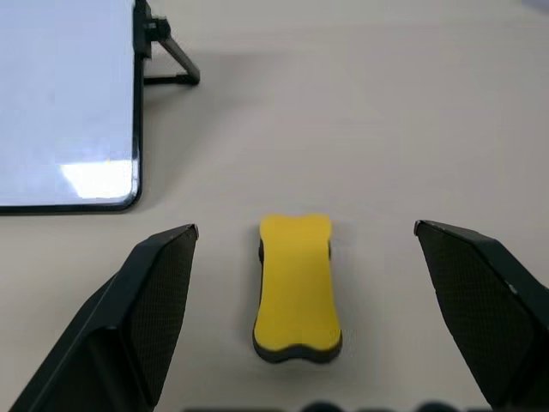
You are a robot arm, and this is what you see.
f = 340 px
**The small yellow block eraser — how wide is it in reality, in centimeters? Roughly is fine. Return JSON.**
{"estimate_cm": 3}

**What is the real-world size of the small yellow block eraser at its longest, in centimeters? Roughly is fine. Return JSON.**
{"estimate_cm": 7}

